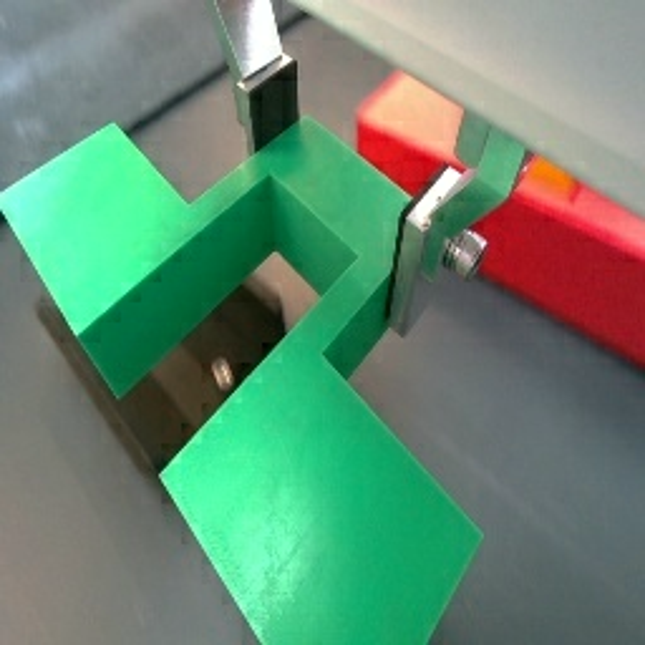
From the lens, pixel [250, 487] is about 0.10 m away.
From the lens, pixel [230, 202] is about 0.14 m away.
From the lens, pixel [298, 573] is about 0.09 m away.
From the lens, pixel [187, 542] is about 0.19 m away.
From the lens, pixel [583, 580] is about 0.17 m away.
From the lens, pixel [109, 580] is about 0.19 m away.
